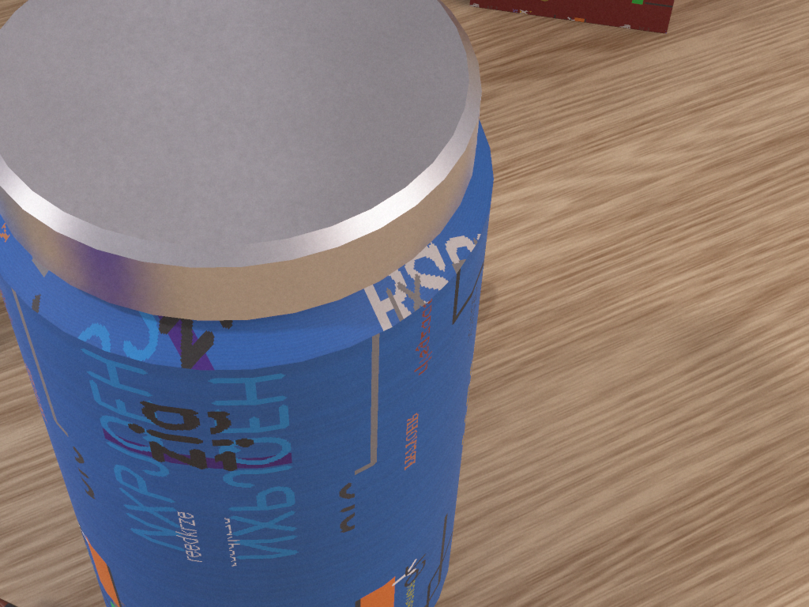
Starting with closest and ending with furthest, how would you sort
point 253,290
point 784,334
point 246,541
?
point 253,290 → point 246,541 → point 784,334

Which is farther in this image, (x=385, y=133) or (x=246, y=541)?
(x=246, y=541)

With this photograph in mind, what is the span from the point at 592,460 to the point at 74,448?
0.147 meters

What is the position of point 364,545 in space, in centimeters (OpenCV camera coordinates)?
(-0.7, 4.3, 22.8)

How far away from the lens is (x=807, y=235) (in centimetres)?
36.7

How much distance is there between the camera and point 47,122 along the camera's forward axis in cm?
17.9

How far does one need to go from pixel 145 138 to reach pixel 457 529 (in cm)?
15.5

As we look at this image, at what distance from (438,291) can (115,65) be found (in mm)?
58

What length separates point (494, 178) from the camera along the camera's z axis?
14.91 inches

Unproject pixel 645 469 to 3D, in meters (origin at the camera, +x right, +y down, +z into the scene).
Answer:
(0.060, 0.041, 0.315)

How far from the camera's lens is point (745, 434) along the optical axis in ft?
1.059

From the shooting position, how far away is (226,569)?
22.3 cm

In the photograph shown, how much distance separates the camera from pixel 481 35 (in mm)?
421

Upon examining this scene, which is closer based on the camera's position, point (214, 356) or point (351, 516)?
point (214, 356)

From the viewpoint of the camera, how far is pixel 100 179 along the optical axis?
0.566 ft

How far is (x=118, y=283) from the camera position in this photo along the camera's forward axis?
0.562ft

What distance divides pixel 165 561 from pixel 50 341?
56mm
